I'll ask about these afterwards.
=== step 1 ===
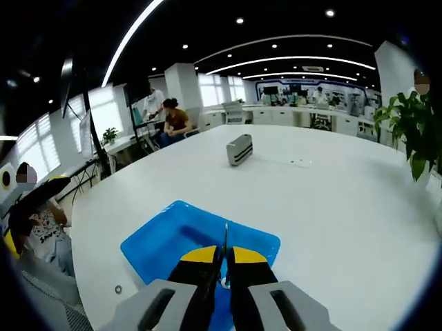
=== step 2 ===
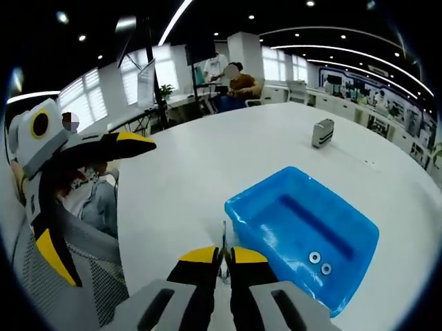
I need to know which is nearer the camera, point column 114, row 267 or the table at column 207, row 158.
Should be point column 114, row 267.

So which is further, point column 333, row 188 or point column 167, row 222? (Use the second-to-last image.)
Looks like point column 333, row 188.

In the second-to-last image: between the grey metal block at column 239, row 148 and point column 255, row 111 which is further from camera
Point column 255, row 111, by depth.

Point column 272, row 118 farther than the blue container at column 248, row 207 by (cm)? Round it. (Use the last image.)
by 39 cm

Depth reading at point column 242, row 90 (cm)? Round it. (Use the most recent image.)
Maybe 161 cm.

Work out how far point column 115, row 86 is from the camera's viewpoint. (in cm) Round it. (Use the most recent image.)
The camera is 253 cm from point column 115, row 86.

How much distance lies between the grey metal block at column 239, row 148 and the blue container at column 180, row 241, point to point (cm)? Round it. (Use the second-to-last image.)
About 30 cm apart.

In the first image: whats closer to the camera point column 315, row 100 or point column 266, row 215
That would be point column 266, row 215.

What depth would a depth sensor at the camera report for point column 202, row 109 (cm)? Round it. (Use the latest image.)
About 215 cm.

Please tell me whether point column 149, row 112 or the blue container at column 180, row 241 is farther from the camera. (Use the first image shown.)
That would be point column 149, row 112.

